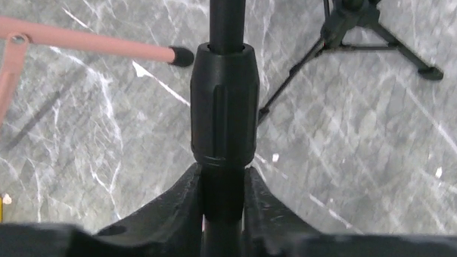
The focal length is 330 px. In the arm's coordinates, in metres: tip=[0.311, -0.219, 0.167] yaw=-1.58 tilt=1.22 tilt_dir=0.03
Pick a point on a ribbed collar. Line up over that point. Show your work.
Ribbed collar: pixel (225, 101)
Spot straight below the gripper: (226, 172)
Offset right in the image ≈ 0.006 m
Offset up in the image ≈ 0.016 m
Image right, in the arm's axes = (cos(yaw), sin(yaw)) = (cos(-1.58), sin(-1.58)) = (-0.009, -1.000)
Image up, in the arm's axes = (-sin(yaw), cos(yaw)) = (1.000, -0.009)
Move = offset right · image right + offset up · image up = 0.006 · (-0.009, -1.000) + 0.016 · (1.000, -0.009) = (0.016, -0.006) m
New position = tip + move = (0.311, -0.219) + (0.016, -0.006) = (0.327, -0.225) m
Length of the move = √(0.016² + (-0.006)²) = 0.017 m
Already lined up (within 0.02 m)? 0.017 < 0.02, so yes
